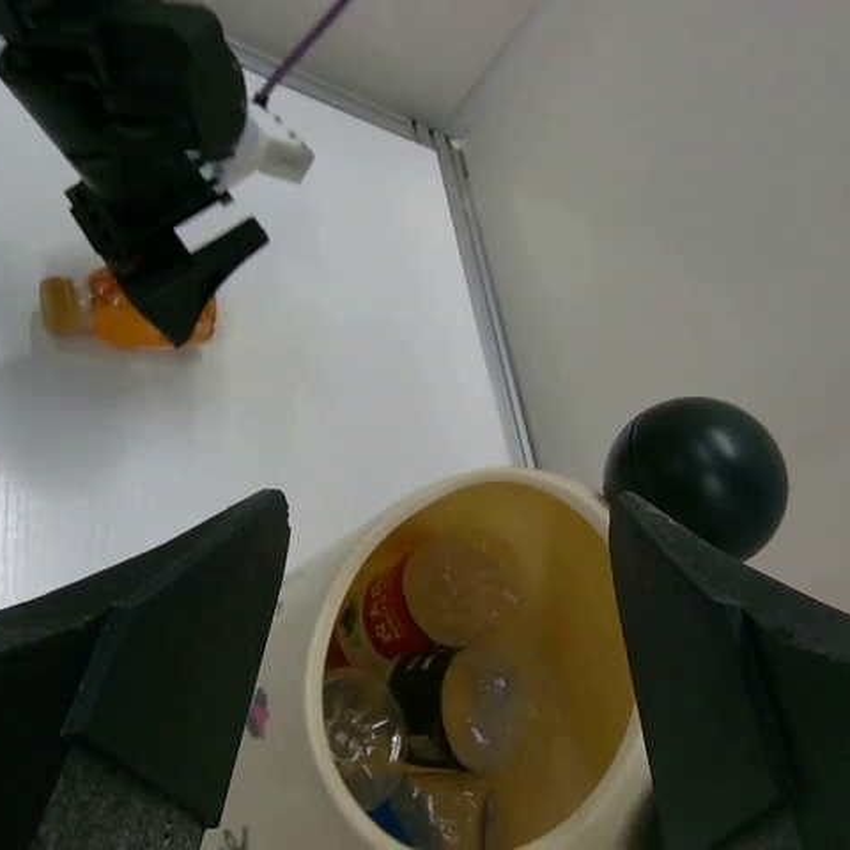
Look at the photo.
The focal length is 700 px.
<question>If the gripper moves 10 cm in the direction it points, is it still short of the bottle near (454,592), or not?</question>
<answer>no</answer>
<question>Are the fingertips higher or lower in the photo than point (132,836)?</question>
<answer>higher</answer>
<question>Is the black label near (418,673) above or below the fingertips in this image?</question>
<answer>below</answer>
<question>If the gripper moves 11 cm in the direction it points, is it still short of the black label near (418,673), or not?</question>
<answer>no</answer>
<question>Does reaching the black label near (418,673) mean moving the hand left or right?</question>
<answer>left</answer>
